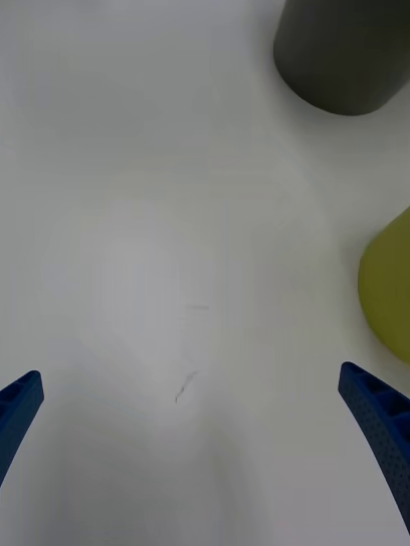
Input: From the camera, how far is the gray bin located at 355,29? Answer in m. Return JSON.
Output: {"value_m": 0.341}
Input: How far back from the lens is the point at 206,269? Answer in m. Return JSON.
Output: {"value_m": 0.354}
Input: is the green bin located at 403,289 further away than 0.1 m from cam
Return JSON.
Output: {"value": true}
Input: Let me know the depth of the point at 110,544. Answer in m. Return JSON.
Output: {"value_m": 0.275}
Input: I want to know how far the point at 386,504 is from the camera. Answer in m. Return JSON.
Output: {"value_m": 0.329}
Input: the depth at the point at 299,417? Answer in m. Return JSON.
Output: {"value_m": 0.334}
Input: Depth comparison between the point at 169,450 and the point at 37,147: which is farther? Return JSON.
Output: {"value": "point at 37,147"}
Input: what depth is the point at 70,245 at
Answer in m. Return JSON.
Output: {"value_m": 0.334}
